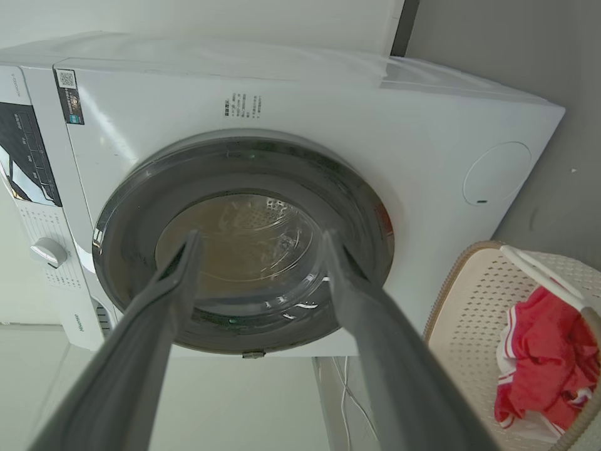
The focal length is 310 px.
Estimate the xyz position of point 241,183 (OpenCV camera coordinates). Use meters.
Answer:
(-0.082, -0.058, 0.421)

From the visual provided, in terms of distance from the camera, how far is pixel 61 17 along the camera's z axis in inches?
28.54

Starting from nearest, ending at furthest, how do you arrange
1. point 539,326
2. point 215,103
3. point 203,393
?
point 215,103
point 539,326
point 203,393

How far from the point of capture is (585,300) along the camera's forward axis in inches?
13.71

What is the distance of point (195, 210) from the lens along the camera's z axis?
49.2cm

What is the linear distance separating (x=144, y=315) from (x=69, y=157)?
1.413 ft

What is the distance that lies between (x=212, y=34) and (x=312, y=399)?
1457 mm

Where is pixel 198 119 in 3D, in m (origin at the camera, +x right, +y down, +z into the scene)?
(-0.133, -0.137, 0.388)

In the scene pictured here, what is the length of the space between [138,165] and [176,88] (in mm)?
121

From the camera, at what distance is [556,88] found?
534mm

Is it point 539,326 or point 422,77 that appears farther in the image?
point 422,77

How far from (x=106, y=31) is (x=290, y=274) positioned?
2.668 ft

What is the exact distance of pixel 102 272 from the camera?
45.9cm

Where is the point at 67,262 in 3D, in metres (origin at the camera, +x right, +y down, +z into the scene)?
(-0.407, 0.066, 0.491)

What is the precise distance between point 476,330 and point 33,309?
1683mm

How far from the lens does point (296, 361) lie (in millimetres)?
1533

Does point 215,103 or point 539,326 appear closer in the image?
point 215,103

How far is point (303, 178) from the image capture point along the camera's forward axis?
422 mm

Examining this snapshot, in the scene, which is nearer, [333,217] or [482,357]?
[333,217]

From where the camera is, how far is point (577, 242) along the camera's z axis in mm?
506

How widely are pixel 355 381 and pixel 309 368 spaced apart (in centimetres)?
32.4

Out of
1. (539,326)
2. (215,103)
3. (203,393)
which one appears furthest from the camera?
(203,393)

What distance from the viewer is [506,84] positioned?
62.6 centimetres
